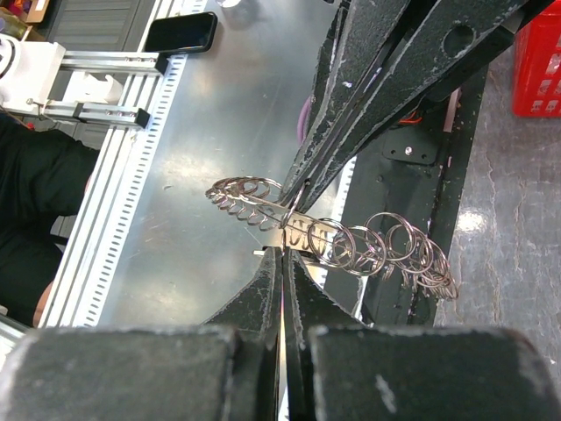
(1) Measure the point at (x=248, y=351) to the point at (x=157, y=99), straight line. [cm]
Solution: 71.9
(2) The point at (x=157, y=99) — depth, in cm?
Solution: 69.0
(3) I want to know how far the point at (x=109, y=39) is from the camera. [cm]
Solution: 205.1
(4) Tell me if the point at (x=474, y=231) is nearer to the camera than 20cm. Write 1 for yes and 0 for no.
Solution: 0
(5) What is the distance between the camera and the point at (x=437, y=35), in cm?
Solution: 10.7
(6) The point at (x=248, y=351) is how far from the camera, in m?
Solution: 0.041
